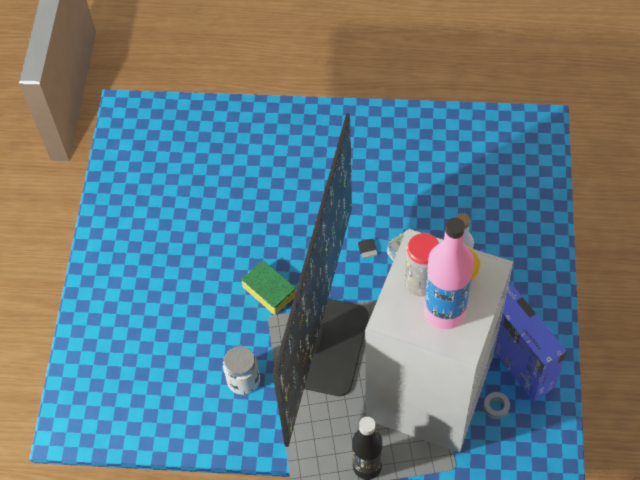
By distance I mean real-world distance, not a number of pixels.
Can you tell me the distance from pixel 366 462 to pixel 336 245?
17.85 inches

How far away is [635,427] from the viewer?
3370 millimetres

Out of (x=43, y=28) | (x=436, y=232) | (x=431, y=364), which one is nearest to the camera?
(x=431, y=364)

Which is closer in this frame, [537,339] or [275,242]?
[537,339]

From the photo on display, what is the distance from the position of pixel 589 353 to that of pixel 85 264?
1537 millimetres

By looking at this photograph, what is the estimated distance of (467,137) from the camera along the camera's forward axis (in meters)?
2.887

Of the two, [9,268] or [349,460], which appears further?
[9,268]

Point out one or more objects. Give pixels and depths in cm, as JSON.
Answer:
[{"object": "jar", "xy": [418, 262], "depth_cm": 209.1}, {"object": "plug", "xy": [367, 248], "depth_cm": 272.9}]

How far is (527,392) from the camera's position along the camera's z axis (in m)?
2.544

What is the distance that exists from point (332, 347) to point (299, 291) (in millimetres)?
475

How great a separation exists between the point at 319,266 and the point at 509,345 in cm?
46.1

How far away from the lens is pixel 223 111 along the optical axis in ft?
9.684

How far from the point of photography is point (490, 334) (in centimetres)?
230.9

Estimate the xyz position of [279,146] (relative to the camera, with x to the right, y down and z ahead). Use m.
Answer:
(-0.097, -0.225, 2.893)

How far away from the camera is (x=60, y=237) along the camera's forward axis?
12.301ft

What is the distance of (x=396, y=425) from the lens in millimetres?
2493

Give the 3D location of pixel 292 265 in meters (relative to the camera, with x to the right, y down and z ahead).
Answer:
(-0.062, 0.058, 2.727)

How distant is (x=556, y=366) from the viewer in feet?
7.986
